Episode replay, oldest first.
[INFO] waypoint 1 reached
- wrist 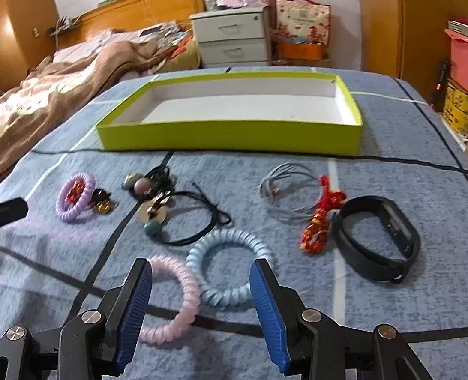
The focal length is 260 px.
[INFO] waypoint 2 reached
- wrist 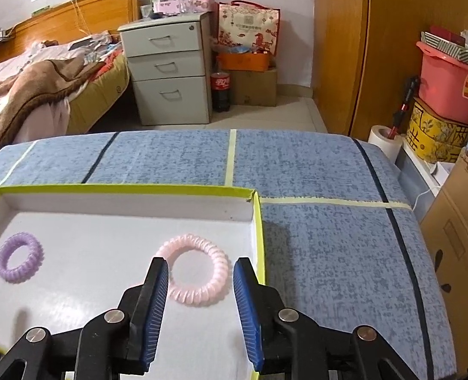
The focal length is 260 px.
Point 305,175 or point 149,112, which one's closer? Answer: point 305,175
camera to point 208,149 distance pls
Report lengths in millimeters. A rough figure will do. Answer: 286
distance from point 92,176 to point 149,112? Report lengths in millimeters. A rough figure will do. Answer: 1175
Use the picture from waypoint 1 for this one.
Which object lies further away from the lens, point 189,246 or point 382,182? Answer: point 382,182
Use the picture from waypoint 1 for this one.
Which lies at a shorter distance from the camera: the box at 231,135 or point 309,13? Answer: box at 231,135
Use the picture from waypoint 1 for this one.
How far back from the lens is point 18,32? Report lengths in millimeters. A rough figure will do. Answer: 1349
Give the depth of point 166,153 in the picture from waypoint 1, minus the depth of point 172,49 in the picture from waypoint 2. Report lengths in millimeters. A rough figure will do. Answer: -827
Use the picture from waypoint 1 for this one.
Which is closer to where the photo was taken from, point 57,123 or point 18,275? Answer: point 18,275
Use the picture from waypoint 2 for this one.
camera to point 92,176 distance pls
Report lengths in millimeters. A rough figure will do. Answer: 260
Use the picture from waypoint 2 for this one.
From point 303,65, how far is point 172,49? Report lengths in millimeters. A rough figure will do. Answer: 870
